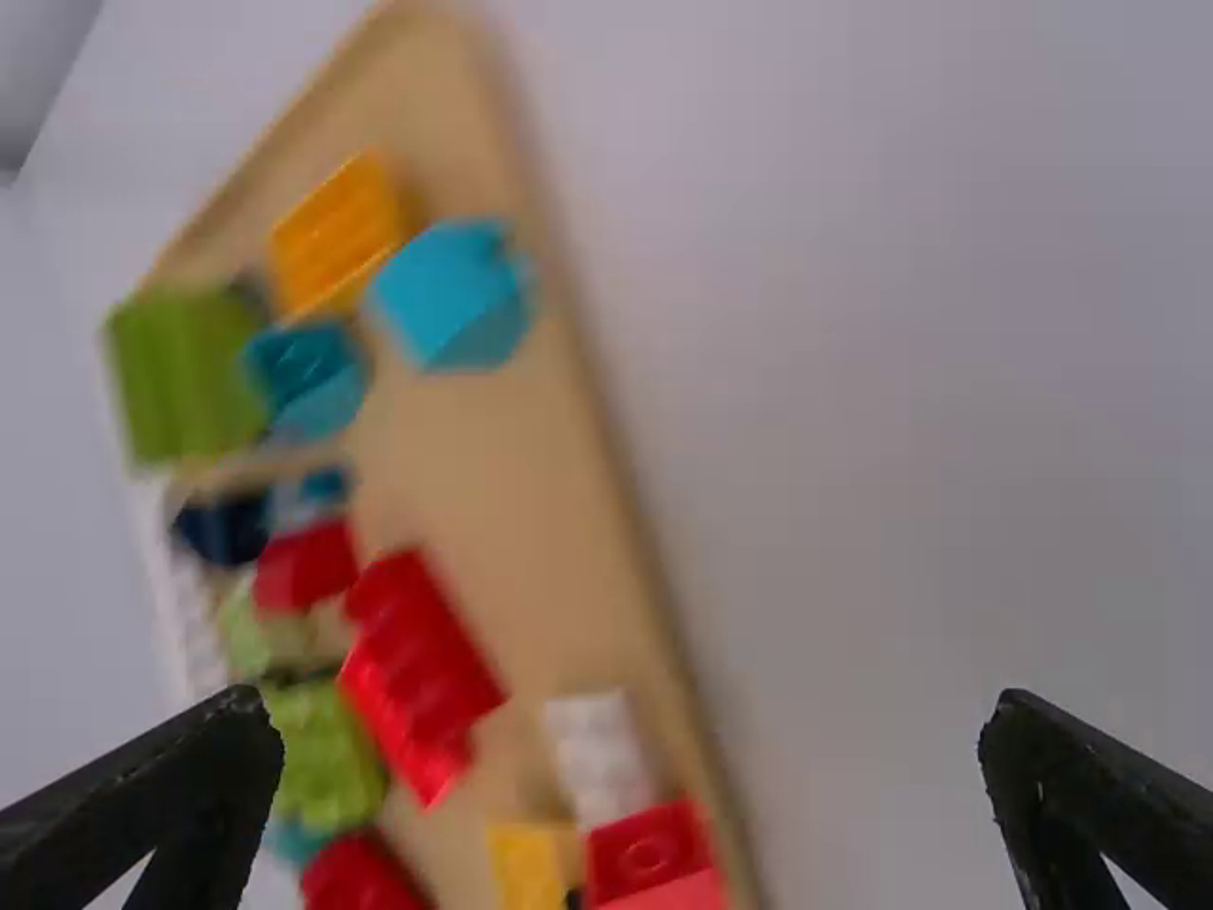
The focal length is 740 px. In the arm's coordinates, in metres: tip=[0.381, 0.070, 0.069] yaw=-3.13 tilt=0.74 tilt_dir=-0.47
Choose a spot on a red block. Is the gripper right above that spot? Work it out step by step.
Red block: at (419, 655)
Going straight down, the gripper lands at: (888, 569)
Gap right in the picture ≈ -0.145 m
Gap up in the picture ≈ -0.048 m
Picture right, in the arm's axes = (cos(yaw), sin(yaw)) = (cos(-3.13), sin(-3.13)) = (-1.000, -0.012)
Picture up, in the arm's axes = (-sin(yaw), cos(yaw)) = (0.012, -1.000)
Move = gap right · picture right + gap up · picture up = -0.145 · (-1.000, -0.012) + (-0.048) · (0.012, -1.000) = (0.144, 0.050) m
Target = tip + move = (0.381, 0.070) + (0.144, 0.050) = (0.525, 0.120) m
Length of the move = √(0.144² + 0.050²) = 0.152 m
Lined up (within 0.02 m)? 0.152 ≥ 0.02, so no
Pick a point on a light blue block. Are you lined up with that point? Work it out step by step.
Light blue block: at (457, 296)
Going straight down, the gripper lands at: (888, 569)
Gap right in the picture ≈ -0.104 m
Gap up in the picture ≈ 0.064 m
Picture right, in the arm's axes = (cos(yaw), sin(yaw)) = (cos(-3.13), sin(-3.13)) = (-1.000, -0.012)
Picture up, in the arm's axes = (-sin(yaw), cos(yaw)) = (0.012, -1.000)
Move = gap right · picture right + gap up · picture up = -0.104 · (-1.000, -0.012) + 0.064 · (0.012, -1.000) = (0.105, -0.063) m
Target = tip + move = (0.381, 0.070) + (0.105, -0.063) = (0.486, 0.007) m
Length of the move = √(0.105² + (-0.063)²) = 0.122 m
Lined up (within 0.02 m)? 0.122 ≥ 0.02, so no
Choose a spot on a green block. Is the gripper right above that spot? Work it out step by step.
Green block: at (186, 372)
Going straight down, the gripper lands at: (888, 569)
Gap right in the picture ≈ -0.222 m
Gap up in the picture ≈ 0.045 m
Picture right, in the arm's axes = (cos(yaw), sin(yaw)) = (cos(-3.13), sin(-3.13)) = (-1.000, -0.012)
Picture up, in the arm's axes = (-sin(yaw), cos(yaw)) = (0.012, -1.000)
Move = gap right · picture right + gap up · picture up = -0.222 · (-1.000, -0.012) + 0.045 · (0.012, -1.000) = (0.223, -0.042) m
Target = tip + move = (0.381, 0.070) + (0.223, -0.042) = (0.604, 0.028) m
Length of the move = √(0.223² + (-0.042)²) = 0.227 m
Lined up (within 0.02 m)? 0.227 ≥ 0.02, so no
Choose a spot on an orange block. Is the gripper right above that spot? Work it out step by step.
Orange block: at (338, 232)
Going straight down, the gripper lands at: (888, 569)
Gap right in the picture ≈ -0.158 m
Gap up in the picture ≈ 0.087 m
Picture right, in the arm's axes = (cos(yaw), sin(yaw)) = (cos(-3.13), sin(-3.13)) = (-1.000, -0.012)
Picture up, in the arm's axes = (-sin(yaw), cos(yaw)) = (0.012, -1.000)
Move = gap right · picture right + gap up · picture up = -0.158 · (-1.000, -0.012) + 0.087 · (0.012, -1.000) = (0.159, -0.085) m
Target = tip + move = (0.381, 0.070) + (0.159, -0.085) = (0.540, -0.015) m
Length of the move = √(0.159² + (-0.085)²) = 0.180 m
Lined up (within 0.02 m)? 0.180 ≥ 0.02, so no
